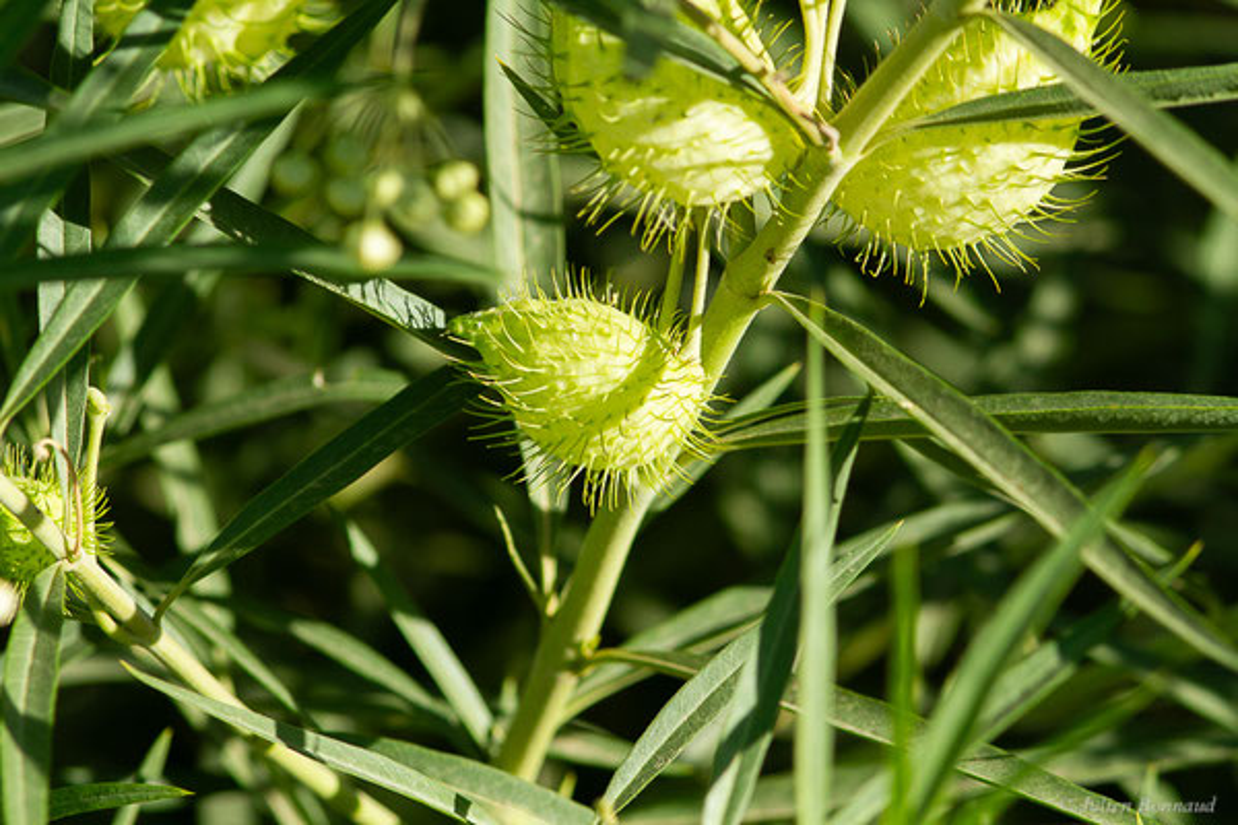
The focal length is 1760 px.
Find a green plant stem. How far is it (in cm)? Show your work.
Pixel: (570, 636)
Edges: (512, 772), (638, 489)
Apparent size = √((638 - 512)² + (772 - 489)²) = 310 px
Actual size ≈ 6.8 cm
Distance from the camera = focal length · actual size / apparent size = 1760 · 6.8 / 310 = 38.6 cm
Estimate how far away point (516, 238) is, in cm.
41.9
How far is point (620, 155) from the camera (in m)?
0.307
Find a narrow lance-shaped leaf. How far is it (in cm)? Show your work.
Pixel: (1003, 642)
Edges: (908, 811), (1139, 460)
Apparent size = √((1139 - 908)² + (811 - 460)²) = 420 px
Actual size ≈ 6.4 cm
Distance from the camera = focal length · actual size / apparent size = 1760 · 6.4 / 420 = 26.8 cm
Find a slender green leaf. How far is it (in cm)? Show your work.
Pixel: (285, 236)
Edges: (128, 153), (463, 351)
Apparent size = √((463 - 128)² + (351 - 153)²) = 389 px
Actual size ≈ 7.6 cm
Distance from the camera = focal length · actual size / apparent size = 1760 · 7.6 / 389 = 34.4 cm
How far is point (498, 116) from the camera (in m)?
0.415
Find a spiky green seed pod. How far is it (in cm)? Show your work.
Pixel: (589, 388)
Edges: (461, 316), (698, 448)
Apparent size = √((698 - 461)² + (448 - 316)²) = 271 px
Actual size ≈ 5.1 cm
Distance from the camera = focal length · actual size / apparent size = 1760 · 5.1 / 271 = 33.1 cm
